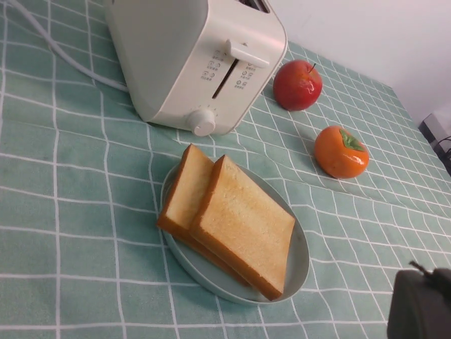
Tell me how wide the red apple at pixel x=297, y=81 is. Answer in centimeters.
My estimate is 8.0 cm.
